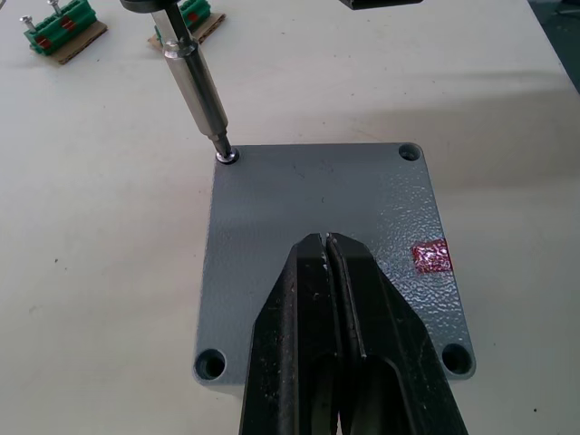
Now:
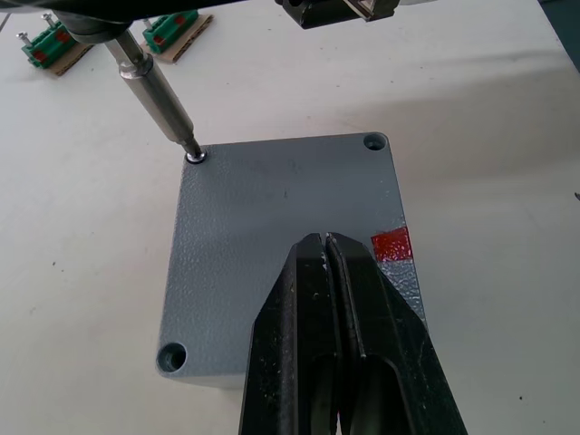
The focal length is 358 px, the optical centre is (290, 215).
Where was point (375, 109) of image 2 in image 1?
[389, 118]
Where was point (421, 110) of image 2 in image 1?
[433, 122]
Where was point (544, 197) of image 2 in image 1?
[550, 212]
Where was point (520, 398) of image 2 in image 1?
[534, 410]
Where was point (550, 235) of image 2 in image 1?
[556, 249]
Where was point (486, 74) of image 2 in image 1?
[493, 91]
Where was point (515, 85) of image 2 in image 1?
[521, 103]
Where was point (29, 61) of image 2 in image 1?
[31, 47]
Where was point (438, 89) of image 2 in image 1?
[448, 102]
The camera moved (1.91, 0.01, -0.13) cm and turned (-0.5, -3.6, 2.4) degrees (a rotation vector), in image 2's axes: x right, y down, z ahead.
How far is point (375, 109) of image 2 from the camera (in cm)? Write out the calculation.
In image 1: (389, 118)
Lens distortion: small
Without the rotation = (389, 118) rotated by (0.5, 3.6, -2.4) degrees = (410, 108)
Shift in x = 410 - 375 = 35 px
Pixels from centre = 410 - 290 = 120 px
Depth = (focal length * move right - pixels from centre * move ahead) / shift = (358 * 1.91 - 120 * (-0.13)) / 35 = (683.78 - (-15.6)) / 35 = 699.38 / 35 = 20.0 cm
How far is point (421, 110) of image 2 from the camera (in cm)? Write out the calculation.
In image 1: (433, 122)
Lens distortion: small
Without the rotation = (433, 122) rotated by (0.5, 3.6, -2.4) degrees = (456, 109)
Shift in x = 456 - 421 = 35 px
Pixels from centre = 456 - 290 = 166 px
Depth = (focal length * move right - pixels from centre * move ahead) / shift = (358 * 1.91 - 166 * (-0.13)) / 35 = (683.78 - (-21.58)) / 35 = 705.36 / 35 = 20.2 cm
